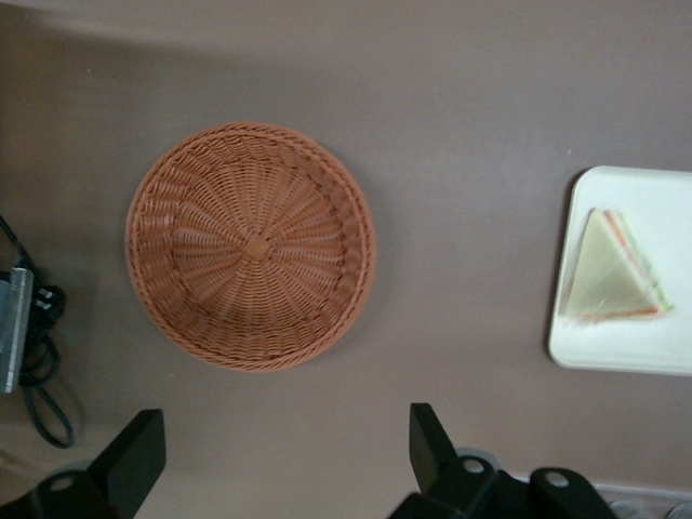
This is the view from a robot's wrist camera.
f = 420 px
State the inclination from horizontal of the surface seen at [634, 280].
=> 0°
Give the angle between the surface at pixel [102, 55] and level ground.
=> 0°
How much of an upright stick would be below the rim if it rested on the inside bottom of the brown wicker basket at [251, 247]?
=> 4.4 centimeters
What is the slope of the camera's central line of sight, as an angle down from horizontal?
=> 81°
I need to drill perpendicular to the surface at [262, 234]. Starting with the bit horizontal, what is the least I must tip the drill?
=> 87°
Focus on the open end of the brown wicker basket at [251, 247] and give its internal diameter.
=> 27.5 centimeters
